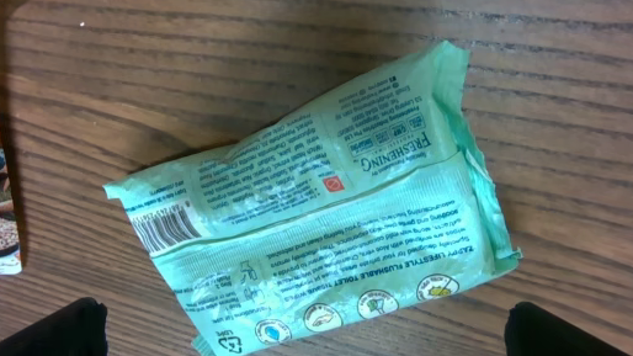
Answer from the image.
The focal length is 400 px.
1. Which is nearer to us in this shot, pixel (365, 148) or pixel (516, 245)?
It looks like pixel (365, 148) is nearer.
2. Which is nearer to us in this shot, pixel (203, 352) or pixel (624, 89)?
It looks like pixel (624, 89) is nearer.
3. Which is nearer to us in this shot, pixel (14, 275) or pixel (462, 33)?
It looks like pixel (462, 33) is nearer.
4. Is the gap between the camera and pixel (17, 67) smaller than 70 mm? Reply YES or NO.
NO.
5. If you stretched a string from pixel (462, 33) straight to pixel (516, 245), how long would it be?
It comes to 75 mm.
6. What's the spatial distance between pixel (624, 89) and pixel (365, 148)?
Around 85 mm, point to point.
